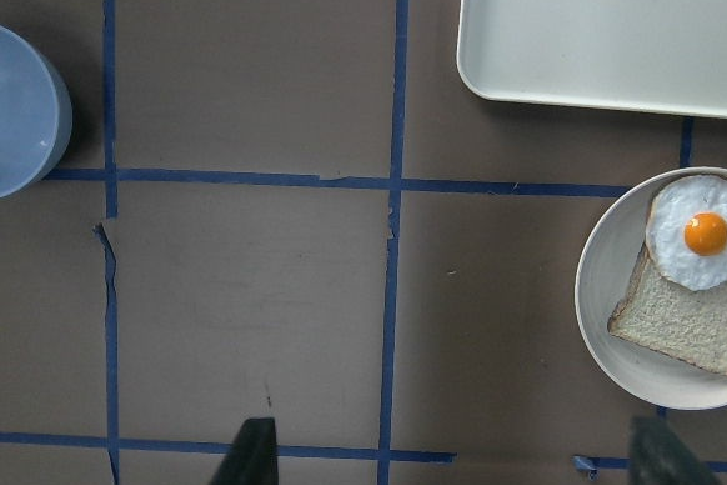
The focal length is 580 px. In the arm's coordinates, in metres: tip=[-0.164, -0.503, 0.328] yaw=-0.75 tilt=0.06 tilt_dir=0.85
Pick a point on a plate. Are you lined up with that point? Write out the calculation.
Plate: at (658, 379)
Spot straight below the gripper: (422, 271)
Offset right in the image: about 0.196 m
Offset up in the image: about -0.095 m
Image right, in the arm's axes = (cos(yaw), sin(yaw)) = (cos(-0.75), sin(-0.75)) = (0.732, -0.682)
Image up, in the arm's axes = (-sin(yaw), cos(yaw)) = (0.682, 0.732)
Move = offset right * image right + offset up * image up = 0.196 * (0.732, -0.682) + (-0.095) * (0.682, 0.732) = (0.079, -0.203) m
New position = tip + move = (-0.164, -0.503) + (0.079, -0.203) = (-0.085, -0.706) m
Distance to move = sqrt(0.079^2 + (-0.203)^2) = 0.218 m
Lined up (within 0.02 m)? 0.218 >= 0.02, so no
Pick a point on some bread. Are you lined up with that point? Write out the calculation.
Bread: at (697, 328)
Spot straight below the gripper: (422, 271)
Offset right in the image: about 0.225 m
Offset up in the image: about -0.050 m
Image right, in the arm's axes = (cos(yaw), sin(yaw)) = (cos(-0.75), sin(-0.75)) = (0.732, -0.682)
Image up, in the arm's axes = (-sin(yaw), cos(yaw)) = (0.682, 0.732)
Move = offset right * image right + offset up * image up = 0.225 * (0.732, -0.682) + (-0.050) * (0.682, 0.732) = (0.131, -0.190) m
New position = tip + move = (-0.164, -0.503) + (0.131, -0.190) = (-0.033, -0.693) m
Distance to move = sqrt(0.131^2 + (-0.190)^2) = 0.231 m
Lined up (within 0.02 m)? 0.231 >= 0.02, so no
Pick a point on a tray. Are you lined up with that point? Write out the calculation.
Tray: at (656, 16)
Spot straight below the gripper: (422, 271)
Offset right in the image: about 0.195 m
Offset up in the image: about 0.205 m
Image right, in the arm's axes = (cos(yaw), sin(yaw)) = (cos(-0.75), sin(-0.75)) = (0.732, -0.682)
Image up, in the arm's axes = (-sin(yaw), cos(yaw)) = (0.682, 0.732)
Move = offset right * image right + offset up * image up = 0.195 * (0.732, -0.682) + 0.205 * (0.682, 0.732) = (0.283, 0.017) m
New position = tip + move = (-0.164, -0.503) + (0.283, 0.017) = (0.119, -0.486) m
Distance to move = sqrt(0.283^2 + 0.017^2) = 0.284 m
Lined up (within 0.02 m)? 0.284 >= 0.02, so no
